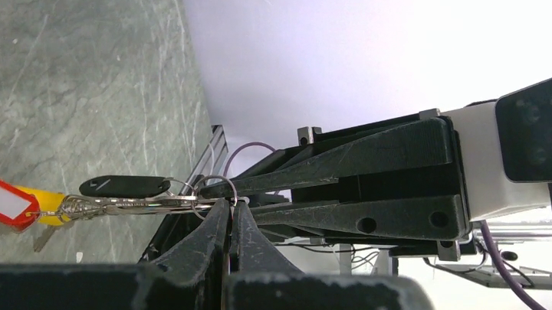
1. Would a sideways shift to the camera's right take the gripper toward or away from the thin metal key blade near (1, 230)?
away from
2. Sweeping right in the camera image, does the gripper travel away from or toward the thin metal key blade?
away from
